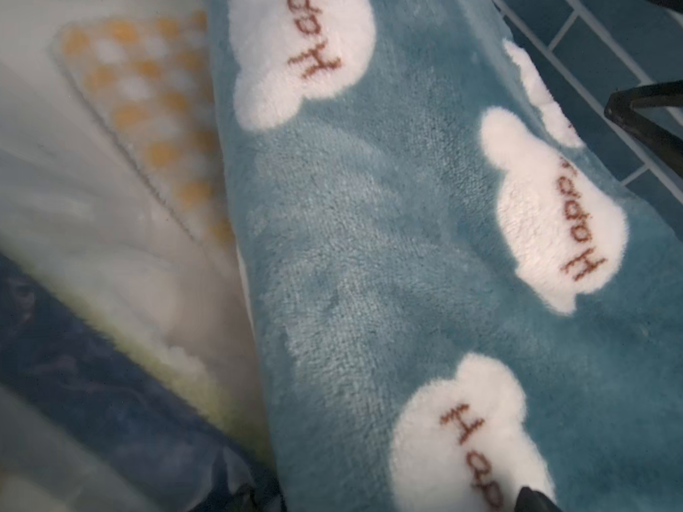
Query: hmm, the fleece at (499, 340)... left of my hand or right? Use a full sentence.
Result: Compared with the jaws, the fleece at (499, 340) is off to the right.
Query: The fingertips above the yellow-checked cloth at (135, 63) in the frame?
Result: No.
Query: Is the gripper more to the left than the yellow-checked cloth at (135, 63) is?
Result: no
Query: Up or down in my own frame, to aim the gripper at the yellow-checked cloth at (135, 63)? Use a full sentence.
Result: To aim directly at the yellow-checked cloth at (135, 63), the end effector must shift, in its own frame, up.
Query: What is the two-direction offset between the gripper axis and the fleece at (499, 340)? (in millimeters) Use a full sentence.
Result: To line the gripper up with the fleece at (499, 340) in its own frame, it should move 37 millimeters to the right and 27 millimeters up.
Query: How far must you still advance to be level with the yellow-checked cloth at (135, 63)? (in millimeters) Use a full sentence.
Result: The fingertips would draw even with the yellow-checked cloth at (135, 63) after a forward move of 137 millimeters.
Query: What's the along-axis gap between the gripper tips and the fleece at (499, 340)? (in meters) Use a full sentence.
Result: In the gripper's forward direction, the gap from the tips to the fleece at (499, 340) measures 0.033 meters.
